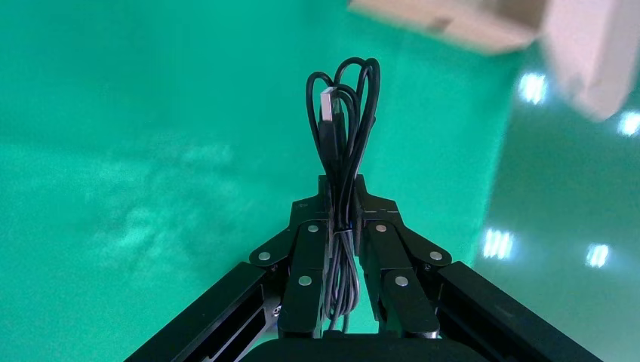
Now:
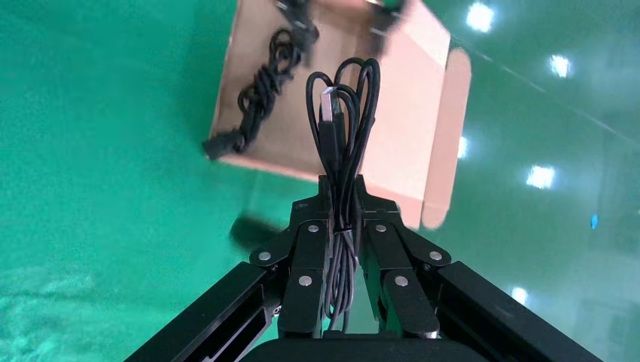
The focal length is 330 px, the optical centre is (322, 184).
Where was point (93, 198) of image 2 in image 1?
[226, 58]
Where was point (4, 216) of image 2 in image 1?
[137, 73]
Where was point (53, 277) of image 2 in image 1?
[189, 149]
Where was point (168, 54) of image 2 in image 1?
out of view
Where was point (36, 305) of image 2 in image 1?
[175, 180]
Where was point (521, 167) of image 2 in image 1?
out of view
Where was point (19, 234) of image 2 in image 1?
[153, 95]
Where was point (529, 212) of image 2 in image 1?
out of view
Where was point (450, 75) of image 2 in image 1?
out of view
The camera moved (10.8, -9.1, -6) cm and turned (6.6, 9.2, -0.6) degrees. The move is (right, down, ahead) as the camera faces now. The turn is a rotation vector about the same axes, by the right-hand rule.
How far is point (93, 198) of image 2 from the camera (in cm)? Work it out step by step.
Match in image 1: (226, 58)
Lens distortion: small
Corrected for the turn = (226, 58) rotated by (-6.6, -9.2, 0.6) degrees = (171, 92)
Shift in y = 92 - 198 = -106 px
Pixels from centre = 92 - 184 = -92 px
Depth = (focal length × move down - pixels from centre × move ahead) / shift = (330 × (-9.1) - (-92) × (-6)) / (-106) = (-3003 - 552) / (-106) = -3555 / (-106) = 33.5 cm
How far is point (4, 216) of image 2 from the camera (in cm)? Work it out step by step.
Match in image 1: (137, 73)
Lens distortion: small
Corrected for the turn = (137, 73) rotated by (-6.6, -9.2, 0.6) degrees = (69, 102)
Shift in y = 102 - 216 = -114 px
Pixels from centre = 102 - 184 = -82 px
Depth = (focal length × move down - pixels from centre × move ahead) / shift = (330 × (-9.1) - (-82) × (-6)) / (-114) = (-3003 - 492) / (-114) = -3495 / (-114) = 30.7 cm
